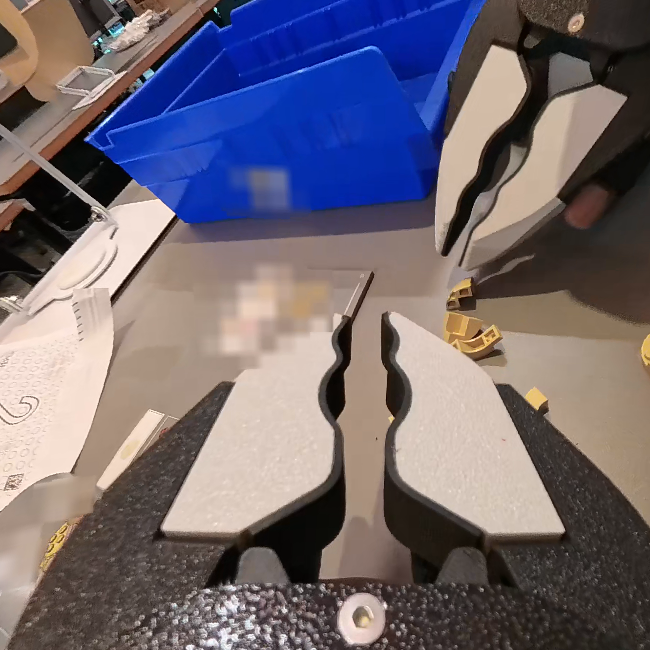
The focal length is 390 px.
**Question:** dist the spot at pixel x=116, y=14 to the spot at pixel x=67, y=62 in centimetres? No need to be exact.
**Answer:** 116 centimetres.

**Question:** closer to camera: the spot at pixel x=560, y=577 or the spot at pixel x=334, y=16?
**Answer:** The spot at pixel x=560, y=577.

**Question:** depth of the spot at pixel x=67, y=62
In centimetres, please. No need to be exact.
**Answer:** 171 centimetres.

**Question:** Estimate the camera's range to the spot at pixel x=116, y=14. In centimetres, please. No need to be exact.
**Answer:** 255 centimetres.

**Question:** Next: depth of the spot at pixel x=42, y=89 minus depth of the spot at pixel x=374, y=42. In centimetres, please. No need to be exact.
**Answer:** 126 centimetres.

**Question:** Depth to the spot at pixel x=544, y=300, please. In centimetres, please. No need to be exact.
**Answer:** 19 centimetres.

**Question:** What is the true 3D distance from the spot at pixel x=42, y=89 to the spot at pixel x=544, y=300 in centimetres? No need to be exact.
**Answer:** 203 centimetres.

